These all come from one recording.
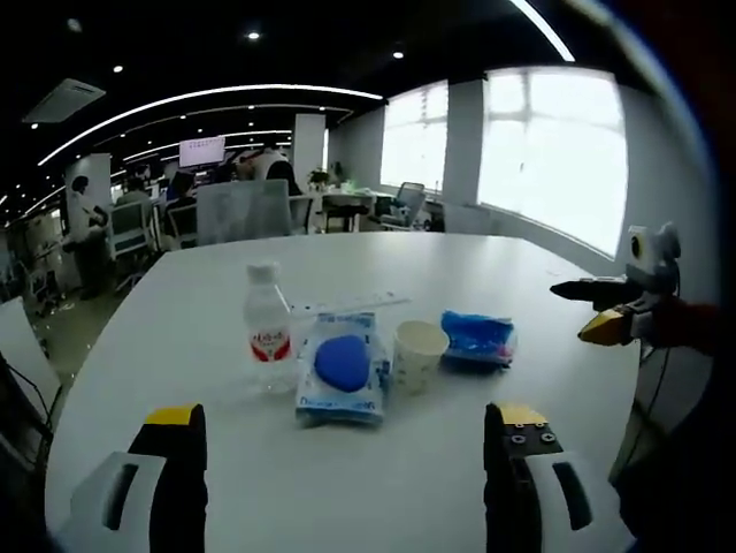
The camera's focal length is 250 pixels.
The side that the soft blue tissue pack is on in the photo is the right.
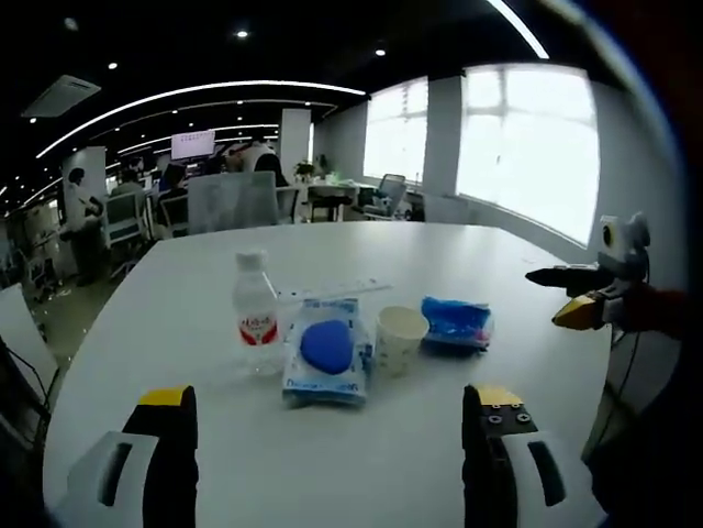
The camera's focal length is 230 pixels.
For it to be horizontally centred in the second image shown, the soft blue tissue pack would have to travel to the left.
